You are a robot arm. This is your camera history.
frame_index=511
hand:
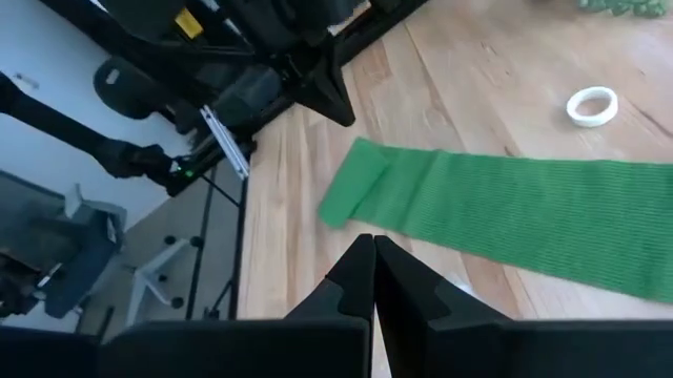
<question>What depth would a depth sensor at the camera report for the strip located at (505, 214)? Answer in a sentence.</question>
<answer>The camera is 11.9 inches from the strip located at (505, 214).</answer>
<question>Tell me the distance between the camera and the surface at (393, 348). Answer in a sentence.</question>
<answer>I'd say 3.1 inches.</answer>
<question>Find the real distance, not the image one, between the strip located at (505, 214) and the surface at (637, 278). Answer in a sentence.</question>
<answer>It's about 3.9 inches.</answer>
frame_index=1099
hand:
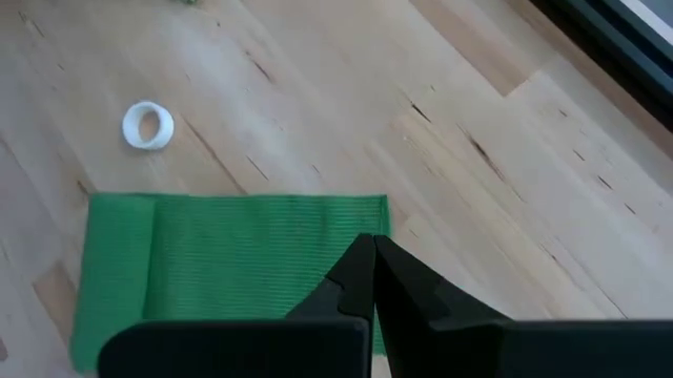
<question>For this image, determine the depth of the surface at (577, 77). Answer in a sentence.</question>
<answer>Its depth is about 8.3 inches.</answer>
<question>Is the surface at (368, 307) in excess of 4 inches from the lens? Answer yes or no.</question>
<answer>No.</answer>
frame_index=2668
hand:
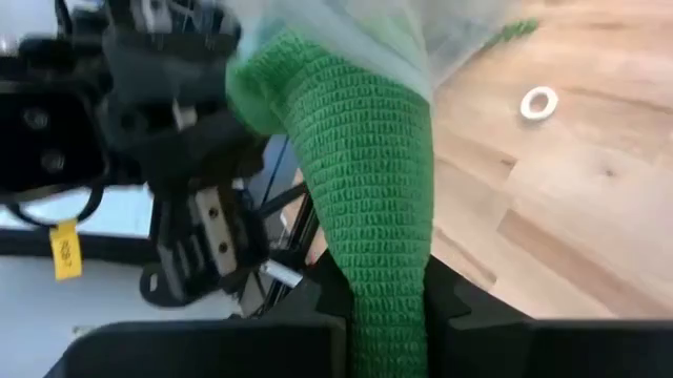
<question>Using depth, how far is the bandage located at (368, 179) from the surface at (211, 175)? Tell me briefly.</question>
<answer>About 4.3 inches apart.</answer>
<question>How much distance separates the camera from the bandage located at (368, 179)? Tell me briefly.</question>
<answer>Depth: 2.9 inches.</answer>
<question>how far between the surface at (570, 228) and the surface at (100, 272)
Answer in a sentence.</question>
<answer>I get 120.5 inches.</answer>
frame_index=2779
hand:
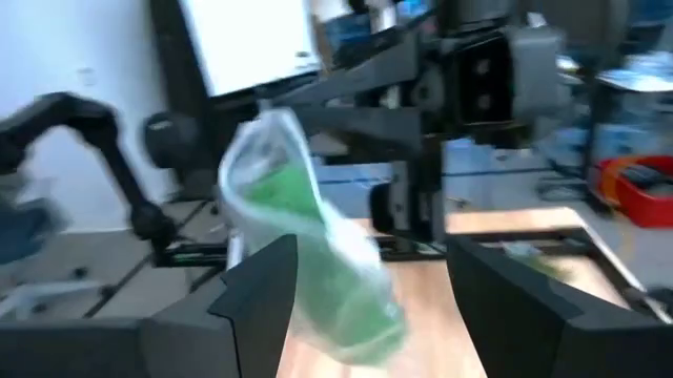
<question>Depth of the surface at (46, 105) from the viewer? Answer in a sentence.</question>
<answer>Its depth is about 22.7 inches.</answer>
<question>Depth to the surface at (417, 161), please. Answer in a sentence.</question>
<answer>I'd say 7.7 inches.</answer>
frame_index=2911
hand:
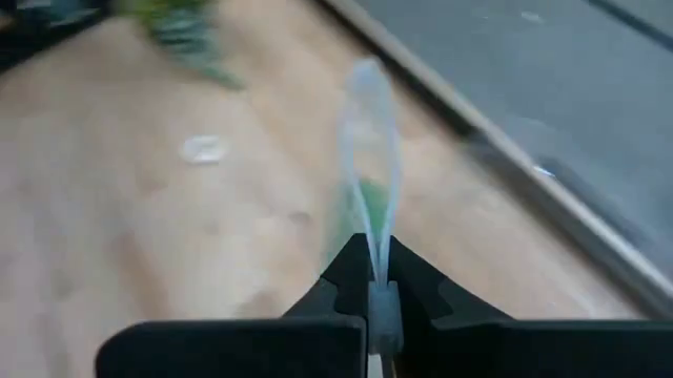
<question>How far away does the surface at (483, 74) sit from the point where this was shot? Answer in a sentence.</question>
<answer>The camera is 17.8 inches from the surface at (483, 74).</answer>
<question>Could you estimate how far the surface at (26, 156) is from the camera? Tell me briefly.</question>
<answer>Around 18.1 inches.</answer>
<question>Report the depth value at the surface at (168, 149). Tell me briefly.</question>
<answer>About 17.5 inches.</answer>
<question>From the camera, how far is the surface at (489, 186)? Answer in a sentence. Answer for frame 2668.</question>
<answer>Its depth is about 16.9 inches.</answer>
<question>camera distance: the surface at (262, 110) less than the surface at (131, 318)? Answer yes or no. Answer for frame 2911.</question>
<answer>No.</answer>
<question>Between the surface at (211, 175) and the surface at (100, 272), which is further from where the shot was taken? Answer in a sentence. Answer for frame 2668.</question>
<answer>The surface at (100, 272) is farther.</answer>
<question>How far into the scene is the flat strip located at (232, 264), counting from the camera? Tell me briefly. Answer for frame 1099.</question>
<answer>Maybe 9.2 inches.</answer>
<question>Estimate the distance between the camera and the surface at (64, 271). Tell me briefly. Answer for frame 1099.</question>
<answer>10.1 inches.</answer>
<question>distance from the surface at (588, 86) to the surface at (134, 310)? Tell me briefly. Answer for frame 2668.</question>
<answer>Looks like 118.7 inches.</answer>
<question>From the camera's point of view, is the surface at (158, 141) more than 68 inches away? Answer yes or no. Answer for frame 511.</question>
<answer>Yes.</answer>
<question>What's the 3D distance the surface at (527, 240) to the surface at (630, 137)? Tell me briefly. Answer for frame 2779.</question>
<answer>approx 122.1 inches</answer>
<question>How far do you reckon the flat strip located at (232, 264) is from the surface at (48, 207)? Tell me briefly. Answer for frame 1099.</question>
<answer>Somewhere around 6.4 inches.</answer>
